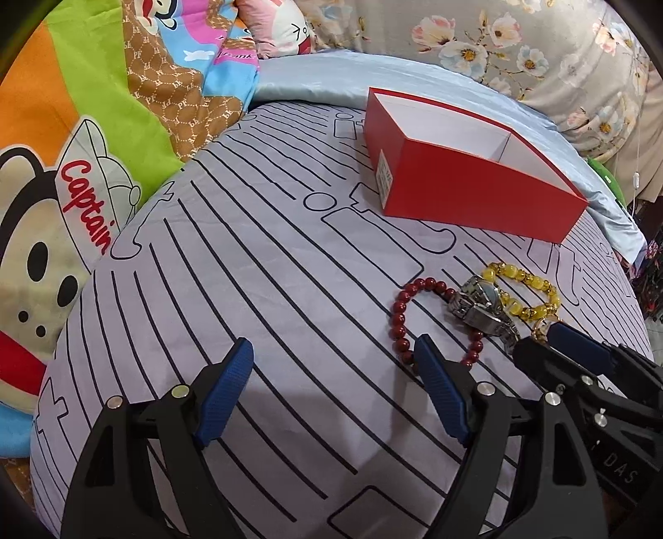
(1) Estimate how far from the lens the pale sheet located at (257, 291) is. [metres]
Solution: 0.140 m
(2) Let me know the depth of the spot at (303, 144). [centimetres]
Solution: 25.6 cm
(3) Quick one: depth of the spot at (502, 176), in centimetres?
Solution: 15.0 cm
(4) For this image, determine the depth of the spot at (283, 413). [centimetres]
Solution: 10.2 cm
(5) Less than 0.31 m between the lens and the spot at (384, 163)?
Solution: Yep
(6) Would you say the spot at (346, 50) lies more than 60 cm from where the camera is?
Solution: Yep
